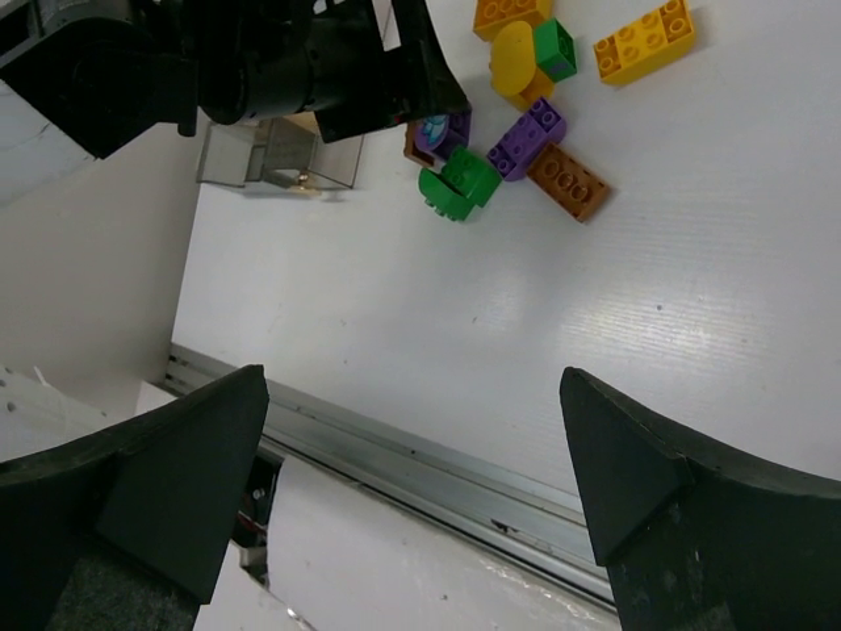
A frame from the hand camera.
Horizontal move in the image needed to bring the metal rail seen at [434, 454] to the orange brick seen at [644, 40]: right.
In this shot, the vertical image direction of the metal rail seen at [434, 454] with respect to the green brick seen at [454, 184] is down.
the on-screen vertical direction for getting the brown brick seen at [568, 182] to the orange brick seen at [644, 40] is up
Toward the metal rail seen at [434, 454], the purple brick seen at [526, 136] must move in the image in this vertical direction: down.
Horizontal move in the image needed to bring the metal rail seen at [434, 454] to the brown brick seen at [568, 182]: right.
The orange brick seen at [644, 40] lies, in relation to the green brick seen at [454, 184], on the right side of it in the image.
